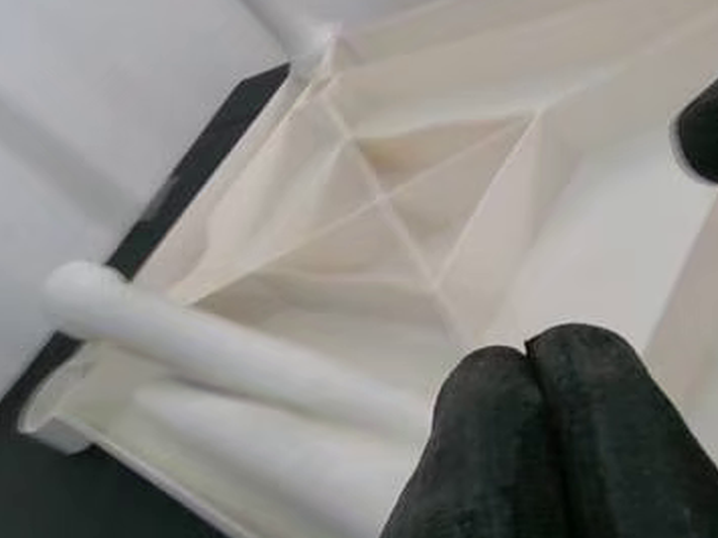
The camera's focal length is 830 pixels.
depth of pixel <61, 215>	0.75 m
pixel <547, 265> depth	0.28 m
pixel <462, 387> depth	0.08 m
distant one of pixel <243, 166>, pixel <98, 249>	pixel <98, 249>
